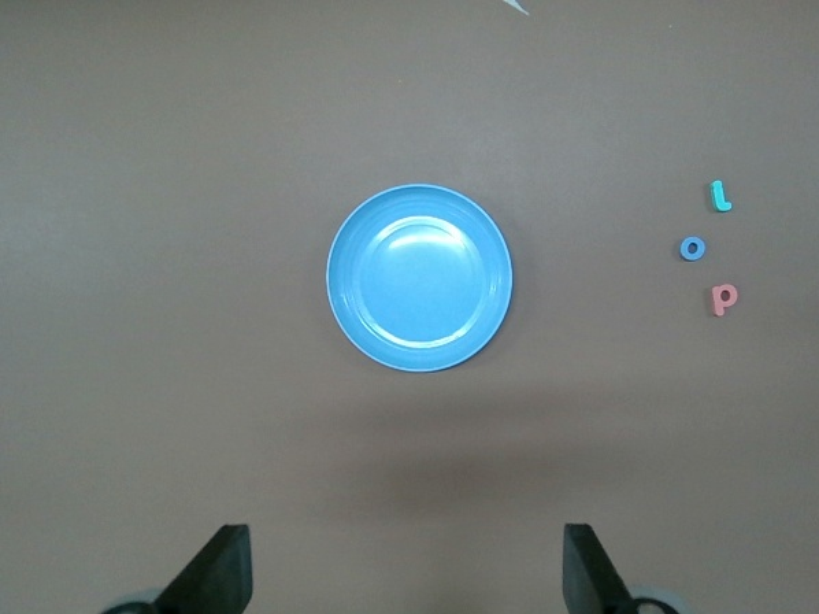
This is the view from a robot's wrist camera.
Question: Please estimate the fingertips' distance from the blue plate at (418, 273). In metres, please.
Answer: 0.432 metres

